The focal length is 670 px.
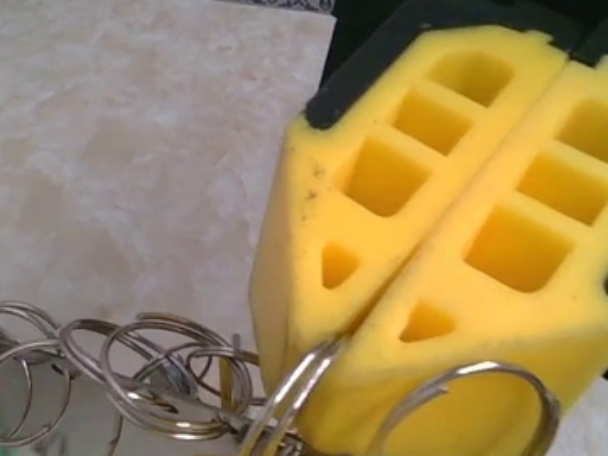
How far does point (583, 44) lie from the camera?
0.101 metres

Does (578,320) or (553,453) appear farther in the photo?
(553,453)

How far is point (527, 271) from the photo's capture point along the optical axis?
0.085 metres

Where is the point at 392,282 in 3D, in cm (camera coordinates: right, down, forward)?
(1.0, 0.6, 7.9)

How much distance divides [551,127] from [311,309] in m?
0.042

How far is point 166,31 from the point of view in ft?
2.076

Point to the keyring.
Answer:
[279,404]

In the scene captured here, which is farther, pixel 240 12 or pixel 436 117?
pixel 240 12

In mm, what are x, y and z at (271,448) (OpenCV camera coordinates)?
(-4, 25, 76)

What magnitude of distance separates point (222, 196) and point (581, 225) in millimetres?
423

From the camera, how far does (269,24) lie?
0.648 m

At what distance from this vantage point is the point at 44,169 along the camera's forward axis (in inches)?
19.68

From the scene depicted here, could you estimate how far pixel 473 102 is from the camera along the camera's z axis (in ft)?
0.308

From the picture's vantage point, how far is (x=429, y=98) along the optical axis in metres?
0.094

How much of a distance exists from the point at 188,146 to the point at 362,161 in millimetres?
451

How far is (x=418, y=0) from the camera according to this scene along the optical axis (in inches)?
4.18

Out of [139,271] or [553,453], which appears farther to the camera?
[139,271]

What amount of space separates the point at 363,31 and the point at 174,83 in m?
0.466
